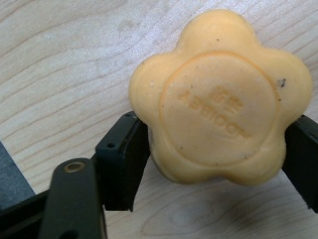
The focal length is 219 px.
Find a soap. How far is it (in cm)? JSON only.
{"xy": [220, 99], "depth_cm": 6.6}
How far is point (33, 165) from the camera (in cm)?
12.3
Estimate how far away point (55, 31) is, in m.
0.105
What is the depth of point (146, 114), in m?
0.072
